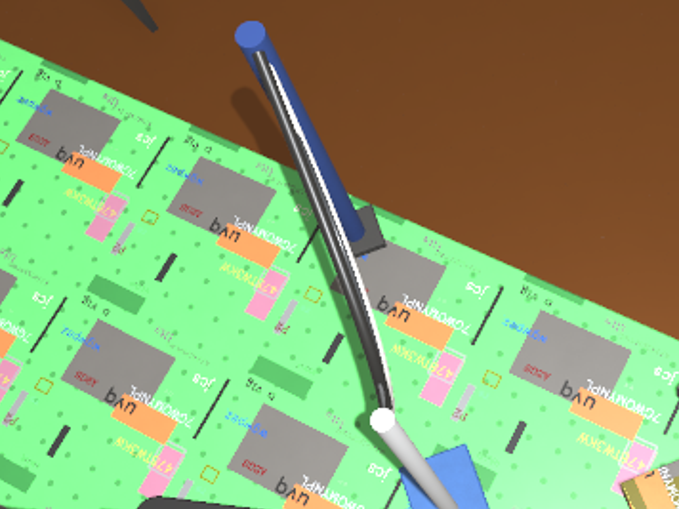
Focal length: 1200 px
What's the distance to the spot at (674, 405) from the camera position? In metres, please. Round it.
Approx. 1.2 meters
Please tell me the depth of the spot at (477, 483) as seen from the camera. In metres, please. Round it.
Approx. 1.2 meters
How far are the spot at (477, 483) and the spot at (676, 445) from each other? In metres, please. Round it.
Approx. 0.2 meters
What's the 3D distance the spot at (674, 405) to the spot at (81, 374)? In metres, please. Round it.
Approx. 0.7 meters
Quick check: how far is the spot at (388, 241) from the spot at (676, 427)? In metres, please. Round it.
Approx. 0.4 meters
